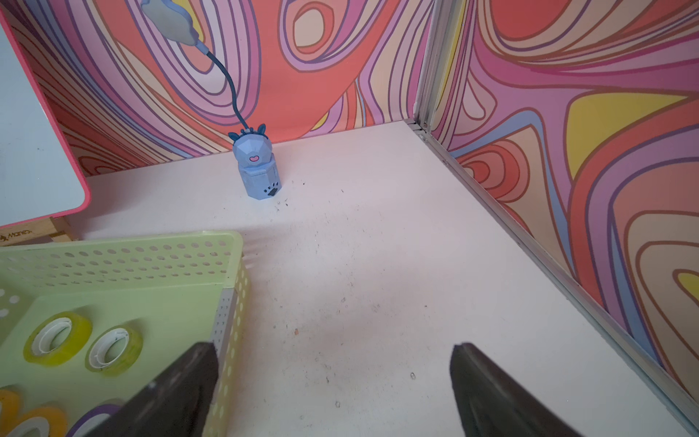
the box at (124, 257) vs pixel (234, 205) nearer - the box at (124, 257)
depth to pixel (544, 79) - 35.0 centimeters
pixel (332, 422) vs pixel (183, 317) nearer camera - pixel (332, 422)
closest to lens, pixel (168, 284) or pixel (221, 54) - pixel (168, 284)
